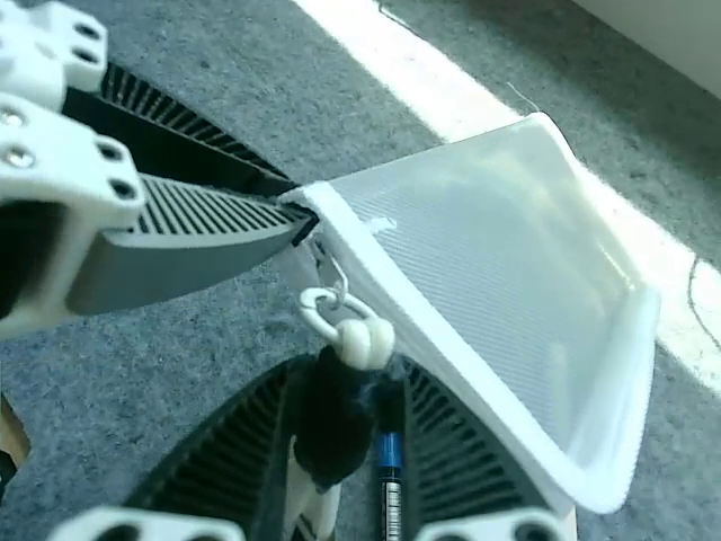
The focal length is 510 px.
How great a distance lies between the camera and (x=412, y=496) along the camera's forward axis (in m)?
0.08

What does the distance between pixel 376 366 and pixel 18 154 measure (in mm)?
77

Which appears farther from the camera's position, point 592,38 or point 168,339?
point 592,38

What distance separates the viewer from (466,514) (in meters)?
0.08

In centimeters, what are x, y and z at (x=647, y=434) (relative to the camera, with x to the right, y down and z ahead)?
(13.3, 7.9, 24.8)

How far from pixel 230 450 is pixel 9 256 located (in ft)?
0.18

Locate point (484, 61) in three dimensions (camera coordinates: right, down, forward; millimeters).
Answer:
(87, -162, 394)

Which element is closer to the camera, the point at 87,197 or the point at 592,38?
the point at 87,197

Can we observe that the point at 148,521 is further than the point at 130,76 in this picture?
No

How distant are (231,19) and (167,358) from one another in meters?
0.27

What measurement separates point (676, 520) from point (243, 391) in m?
0.22

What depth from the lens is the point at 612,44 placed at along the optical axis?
429 mm

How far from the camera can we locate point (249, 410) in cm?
10.1

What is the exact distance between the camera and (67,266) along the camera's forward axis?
0.10 meters

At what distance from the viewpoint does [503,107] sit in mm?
367

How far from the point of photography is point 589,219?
312 millimetres

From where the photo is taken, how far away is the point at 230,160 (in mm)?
149

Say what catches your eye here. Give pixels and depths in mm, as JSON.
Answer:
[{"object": "blue pen", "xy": [385, 457], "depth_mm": 224}]
